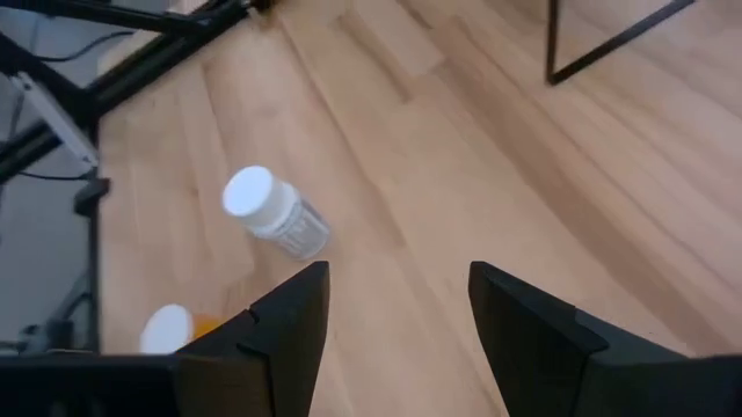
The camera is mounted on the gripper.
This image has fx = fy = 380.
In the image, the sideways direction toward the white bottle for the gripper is left.
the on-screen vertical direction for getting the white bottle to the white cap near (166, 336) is down
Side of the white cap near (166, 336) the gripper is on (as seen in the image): right
